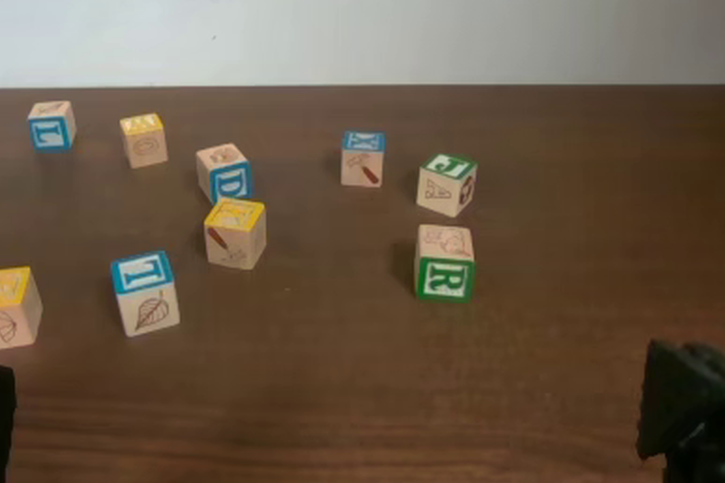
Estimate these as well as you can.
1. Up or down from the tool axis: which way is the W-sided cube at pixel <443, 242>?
Down.
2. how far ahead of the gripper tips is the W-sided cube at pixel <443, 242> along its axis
About 22.2 cm.
